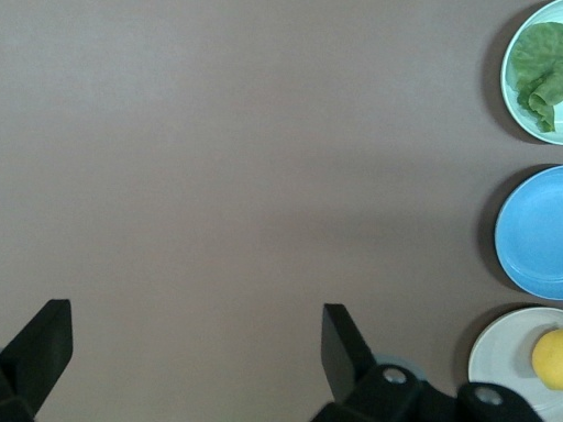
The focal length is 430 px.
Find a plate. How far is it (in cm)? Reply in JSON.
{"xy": [534, 221], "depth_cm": 61.1}
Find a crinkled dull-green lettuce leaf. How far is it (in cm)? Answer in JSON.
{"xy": [542, 53], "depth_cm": 57.7}
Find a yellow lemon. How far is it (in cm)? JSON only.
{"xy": [552, 356], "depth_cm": 60.0}
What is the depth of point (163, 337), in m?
0.661
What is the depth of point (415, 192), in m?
0.619
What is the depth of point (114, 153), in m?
0.625
